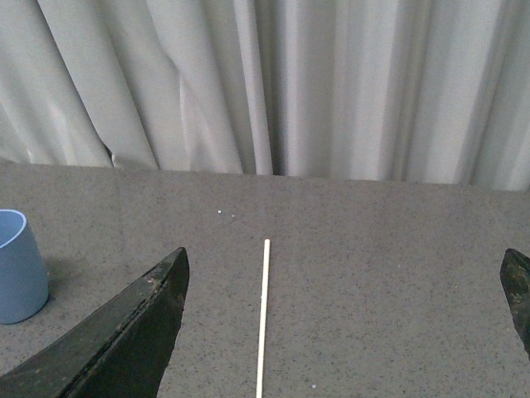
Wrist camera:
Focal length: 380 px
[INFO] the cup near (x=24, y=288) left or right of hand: left
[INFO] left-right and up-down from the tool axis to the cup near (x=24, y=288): left 30.5 centimeters / down 23.3 centimeters
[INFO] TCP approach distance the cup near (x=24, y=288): 20.5 centimeters
